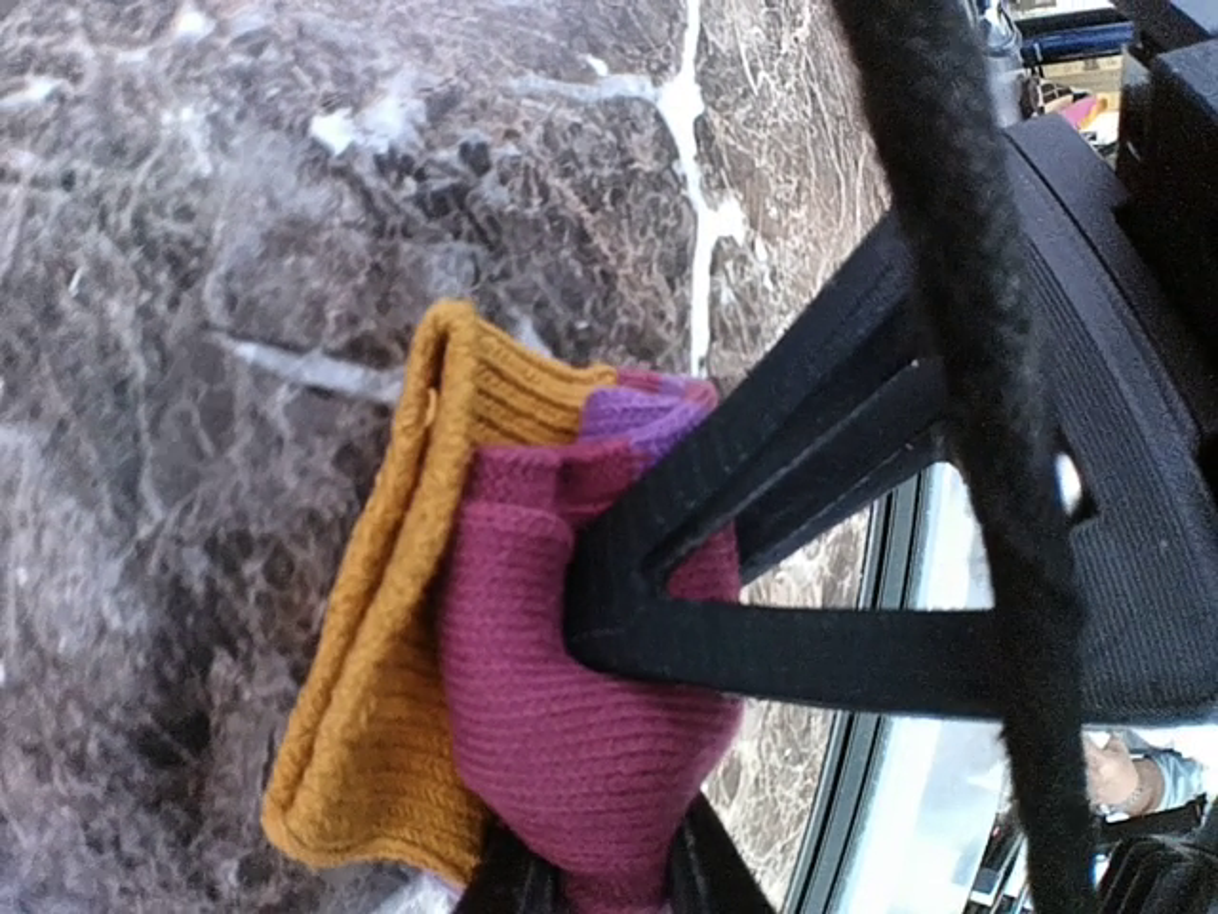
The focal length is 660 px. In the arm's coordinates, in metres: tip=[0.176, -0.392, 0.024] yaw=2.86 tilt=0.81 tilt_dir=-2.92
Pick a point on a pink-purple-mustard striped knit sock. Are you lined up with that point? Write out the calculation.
Pink-purple-mustard striped knit sock: at (594, 762)
Spot straight below the gripper: (540, 763)
Error right in the picture ≈ -0.015 m, after correcting for the viewing angle (in raw pixels, the point is right of the landing spot)
Error up in the picture ≈ 0.019 m
Picture right, in the arm's axes = (cos(yaw), sin(yaw)) = (cos(2.86), sin(2.86)) = (-0.961, 0.278)
Picture up, in the arm's axes = (-sin(yaw), cos(yaw)) = (-0.278, -0.961)
Move = error right × picture right + error up × picture up = -0.015 × (-0.961, 0.278) + 0.019 × (-0.278, -0.961) = (0.009, -0.022) m
Target = tip + move = (0.176, -0.392) + (0.009, -0.022) = (0.185, -0.414) m
Distance to move = √(0.009² + (-0.022)²) = 0.024 m
Lined up (within 0.02 m)? 0.024 ≥ 0.02, so no
